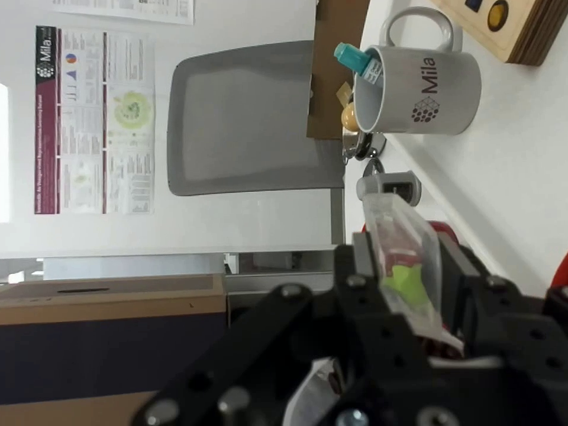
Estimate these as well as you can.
Relative to the camera, is the point at (180, 146) nearer than the jar near (400, 233)?
No
Tell me the distance between the camera and the point at (107, 38). In metres, please. Digits only.
2.23
How far do you reckon the jar near (400, 233) is from the point at (195, 243) (metres)? Digits only.
2.24
For this image, is the camera closer to the point at (281, 115) or not, when compared with the point at (237, 212)?
Yes
How much distance lies between the point at (23, 231) and the point at (107, 38), point to point (metres)? Digits only.
1.02
